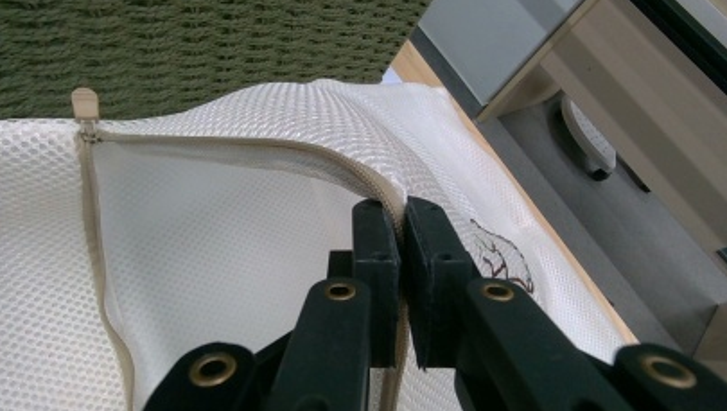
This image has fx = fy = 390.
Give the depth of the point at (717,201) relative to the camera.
approximately 109.0 cm
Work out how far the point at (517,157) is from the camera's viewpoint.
approximately 154.2 cm
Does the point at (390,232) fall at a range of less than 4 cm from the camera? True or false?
false
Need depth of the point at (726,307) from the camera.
approximately 154.7 cm
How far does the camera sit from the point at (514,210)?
approximately 40.3 cm
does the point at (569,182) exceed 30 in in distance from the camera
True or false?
true
